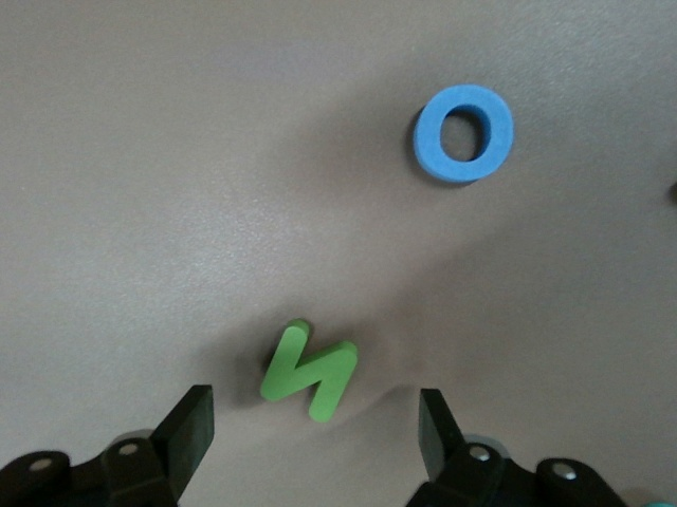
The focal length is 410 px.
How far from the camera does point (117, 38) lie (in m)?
0.14

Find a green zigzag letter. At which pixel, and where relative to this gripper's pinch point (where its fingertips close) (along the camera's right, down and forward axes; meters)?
[309,370], offset (-0.002, -0.020, -0.011)

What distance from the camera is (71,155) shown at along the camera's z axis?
0.499ft

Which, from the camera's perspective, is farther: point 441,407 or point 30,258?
point 30,258

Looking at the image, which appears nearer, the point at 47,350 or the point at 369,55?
the point at 369,55

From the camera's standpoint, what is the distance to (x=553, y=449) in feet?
0.53

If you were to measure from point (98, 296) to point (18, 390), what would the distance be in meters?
0.06

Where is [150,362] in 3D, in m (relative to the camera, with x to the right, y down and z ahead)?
(-0.076, 0.042, 0.163)

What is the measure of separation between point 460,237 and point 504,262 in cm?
1.9

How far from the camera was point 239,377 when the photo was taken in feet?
0.53

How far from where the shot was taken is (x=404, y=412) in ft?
0.53

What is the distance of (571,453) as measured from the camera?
0.529 feet

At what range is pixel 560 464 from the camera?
0.330 ft

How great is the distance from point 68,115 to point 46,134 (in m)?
0.01

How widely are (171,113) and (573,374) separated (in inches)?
7.09

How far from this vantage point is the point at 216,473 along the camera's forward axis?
169 mm

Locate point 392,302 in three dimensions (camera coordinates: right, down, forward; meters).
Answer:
(0.019, 0.017, 0.156)

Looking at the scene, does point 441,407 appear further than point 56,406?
No
